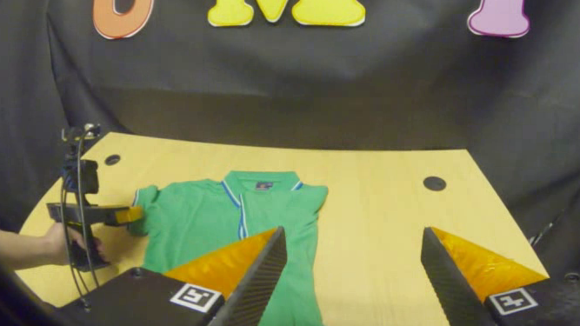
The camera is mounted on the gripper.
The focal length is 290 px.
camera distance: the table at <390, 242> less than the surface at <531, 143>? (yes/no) yes
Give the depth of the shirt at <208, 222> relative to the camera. From the lens, the shirt at <208, 222> is about 49.0 centimetres away.
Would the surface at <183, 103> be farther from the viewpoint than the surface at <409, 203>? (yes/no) yes
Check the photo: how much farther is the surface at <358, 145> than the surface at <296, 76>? The surface at <358, 145> is farther from the camera than the surface at <296, 76> by 12.4 centimetres.
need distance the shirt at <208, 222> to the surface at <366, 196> As the crow flies, the shirt at <208, 222> to the surface at <366, 196> is 31.2 centimetres.
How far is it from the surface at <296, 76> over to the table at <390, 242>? Straight-line distance, the surface at <296, 76> to the table at <390, 242>: 41.8 centimetres.
